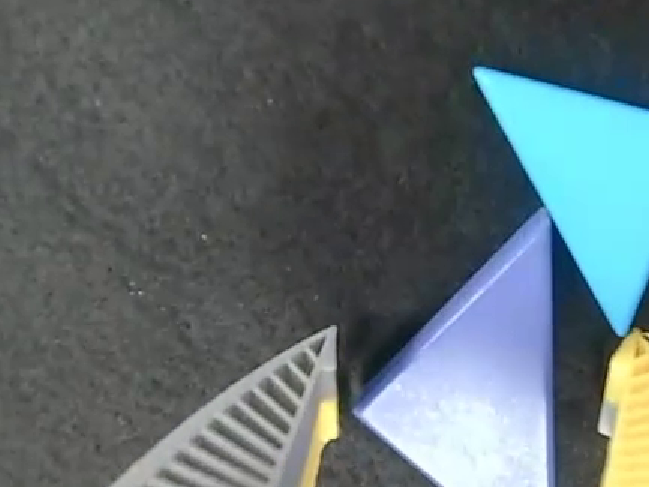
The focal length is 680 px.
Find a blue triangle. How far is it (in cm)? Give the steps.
Position in the image: (463, 402)
Edge pixels: (364, 395), (552, 393)
Size in the image = √((552 - 364)² + (395 - 393)²) = 188 px
Real size ≈ 3.0 cm
Depth = focal length · real size / size in the image = 680 · 3.0 / 188 = 10.9 cm
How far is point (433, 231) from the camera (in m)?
0.108
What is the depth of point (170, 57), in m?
0.107
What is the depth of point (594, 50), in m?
0.097
